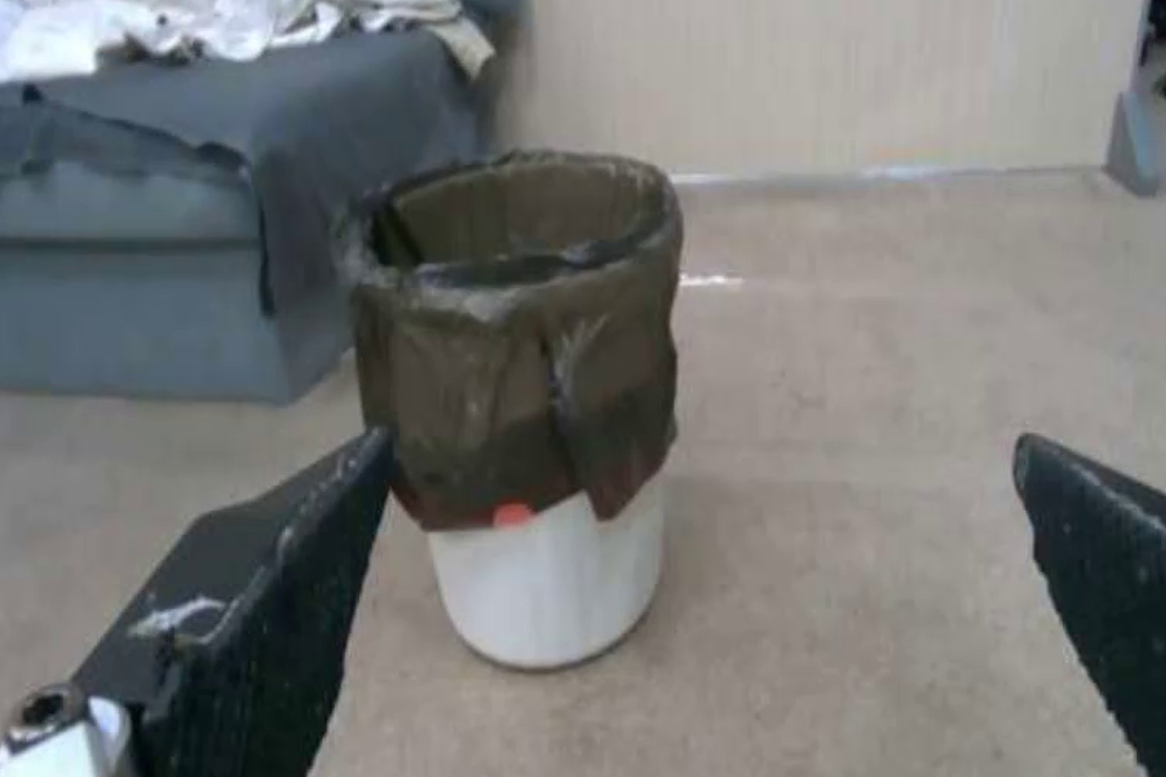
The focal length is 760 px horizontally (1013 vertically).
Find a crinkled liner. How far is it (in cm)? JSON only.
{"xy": [518, 276], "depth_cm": 44.7}
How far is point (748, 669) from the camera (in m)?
0.56
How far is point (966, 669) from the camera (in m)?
0.55
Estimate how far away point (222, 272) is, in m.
0.86
